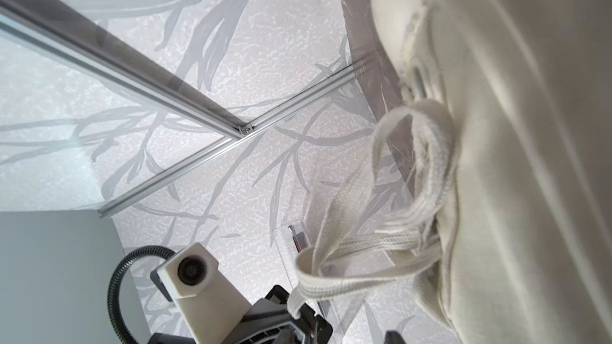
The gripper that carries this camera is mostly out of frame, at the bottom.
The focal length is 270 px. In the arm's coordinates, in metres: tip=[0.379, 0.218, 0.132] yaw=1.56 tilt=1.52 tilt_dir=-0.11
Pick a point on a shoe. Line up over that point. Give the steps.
Shoe: pixel (559, 247)
Where the gripper would land: (529, 266)
Gap right in the image ≈ -0.004 m
Gap up in the image ≈ 0.001 m
Image right, in the arm's axes = (cos(yaw), sin(yaw)) = (cos(1.56), sin(1.56)) = (0.011, 1.000)
Image up, in the arm's axes = (-sin(yaw), cos(yaw)) = (-1.000, 0.011)
Move = gap right · image right + gap up · image up = -0.004 · (0.011, 1.000) + 0.001 · (-1.000, 0.011) = (-0.001, -0.004) m
Target = tip + move = (0.379, 0.218) + (-0.001, -0.004) = (0.378, 0.214) m
Length of the move = √((-0.001)² + (-0.004)²) = 0.004 m
Lined up before moving (within 0.02 m)? 0.004 < 0.02, so yes
